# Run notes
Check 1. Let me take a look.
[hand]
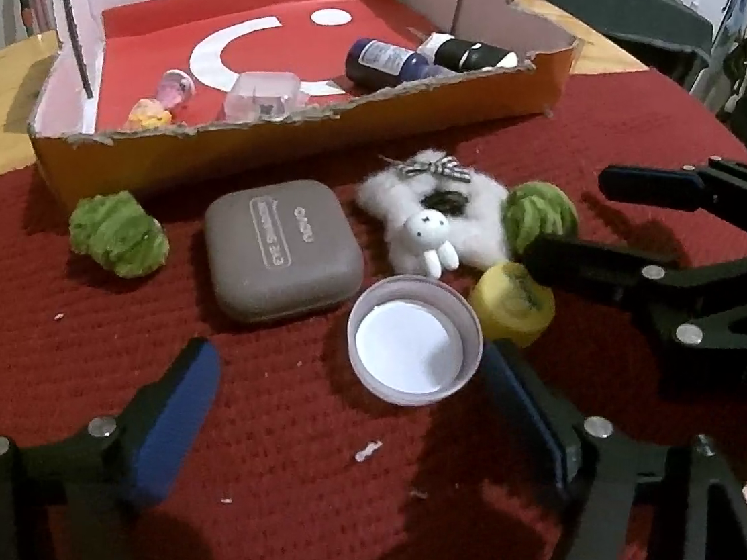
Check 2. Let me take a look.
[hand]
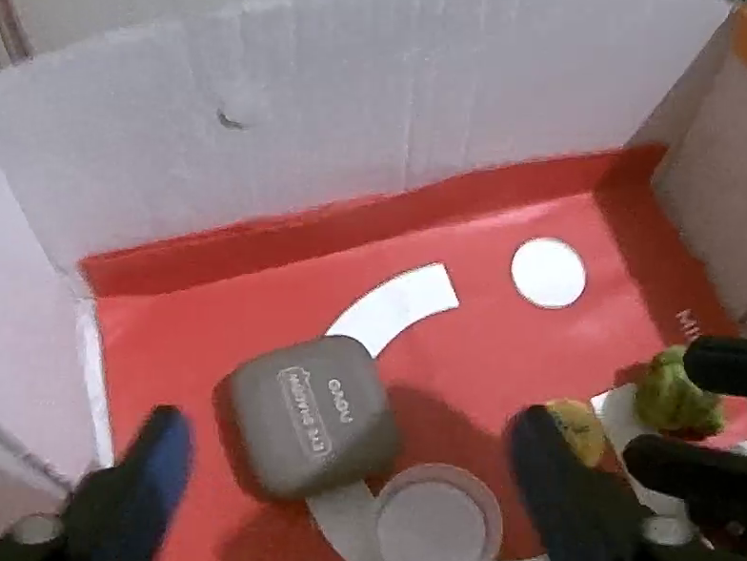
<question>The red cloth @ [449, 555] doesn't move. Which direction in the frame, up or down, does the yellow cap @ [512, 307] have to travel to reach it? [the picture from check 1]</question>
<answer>down</answer>
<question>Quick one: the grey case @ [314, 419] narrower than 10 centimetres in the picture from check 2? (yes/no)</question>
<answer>Yes.</answer>
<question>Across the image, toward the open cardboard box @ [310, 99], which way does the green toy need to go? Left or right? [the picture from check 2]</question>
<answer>left</answer>
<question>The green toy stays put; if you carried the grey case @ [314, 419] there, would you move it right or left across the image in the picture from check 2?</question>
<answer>right</answer>
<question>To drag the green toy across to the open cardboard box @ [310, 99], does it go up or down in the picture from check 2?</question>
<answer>up</answer>
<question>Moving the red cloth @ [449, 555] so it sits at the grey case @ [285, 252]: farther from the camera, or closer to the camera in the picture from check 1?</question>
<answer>farther</answer>
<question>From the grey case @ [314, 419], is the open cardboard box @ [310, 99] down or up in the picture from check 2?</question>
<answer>up</answer>
